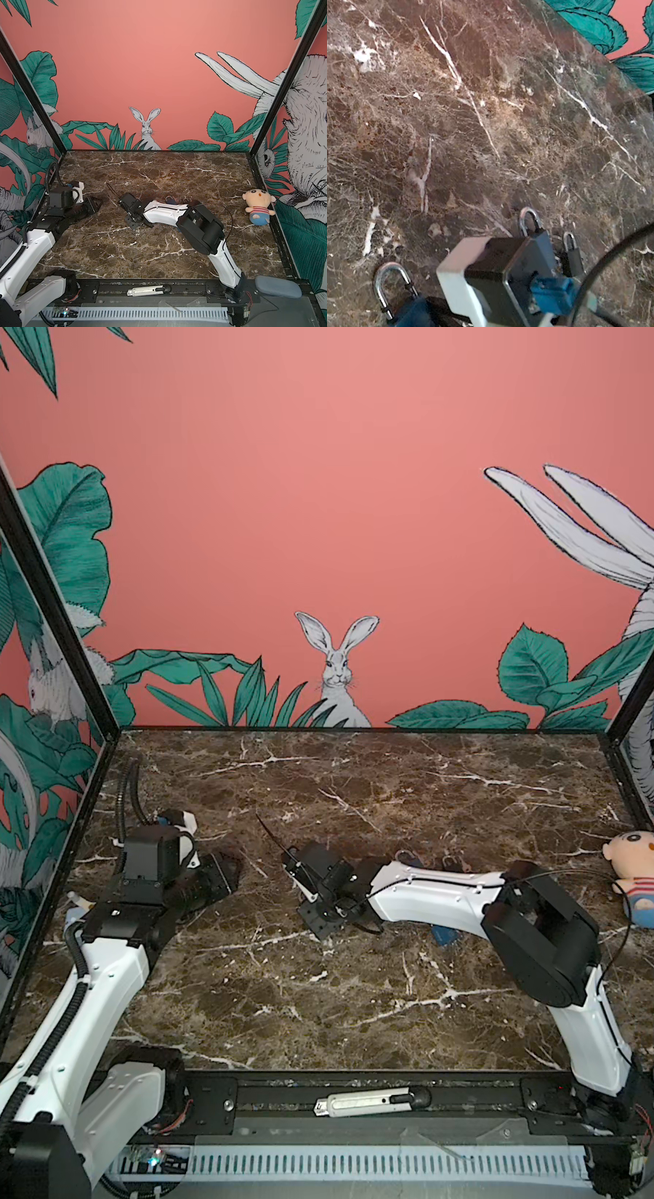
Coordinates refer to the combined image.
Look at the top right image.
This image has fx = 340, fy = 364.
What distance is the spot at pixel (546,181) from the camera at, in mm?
486

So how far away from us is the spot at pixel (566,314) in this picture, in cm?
19.5

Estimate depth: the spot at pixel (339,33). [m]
0.272

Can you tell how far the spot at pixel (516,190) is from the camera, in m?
0.429

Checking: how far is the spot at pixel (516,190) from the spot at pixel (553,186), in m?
0.085

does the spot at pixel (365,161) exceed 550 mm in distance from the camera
No.

